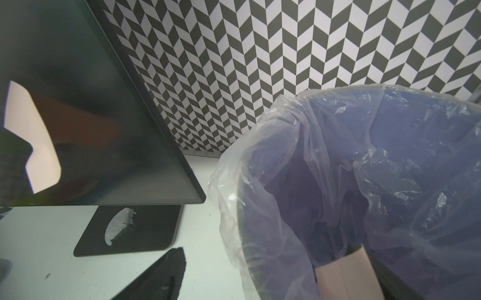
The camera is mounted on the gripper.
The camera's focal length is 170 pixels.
Say how far the tool tip is from the pale pink slip seen at (x=348, y=275).
44 mm.
